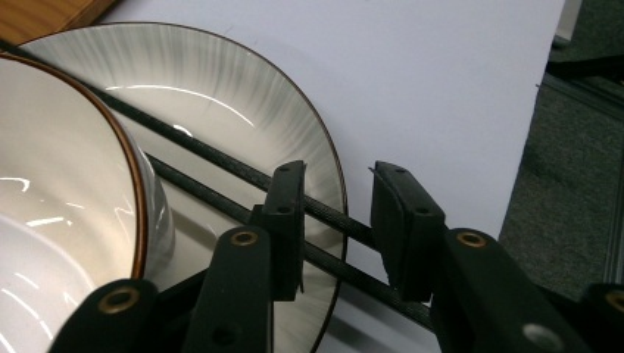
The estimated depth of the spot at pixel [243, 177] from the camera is 140 mm.
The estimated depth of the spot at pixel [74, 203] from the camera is 122 mm.
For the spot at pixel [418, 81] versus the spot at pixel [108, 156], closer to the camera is the spot at pixel [108, 156].
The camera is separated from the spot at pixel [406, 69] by 183 mm.
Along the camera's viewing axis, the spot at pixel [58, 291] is 106 mm out.
